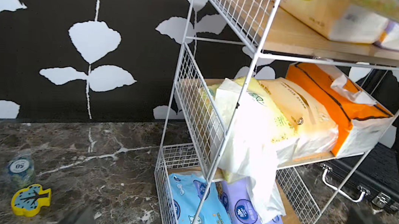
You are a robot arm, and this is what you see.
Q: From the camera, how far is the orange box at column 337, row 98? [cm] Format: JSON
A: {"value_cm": 38.5}
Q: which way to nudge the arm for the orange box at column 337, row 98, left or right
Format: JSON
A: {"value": "right"}
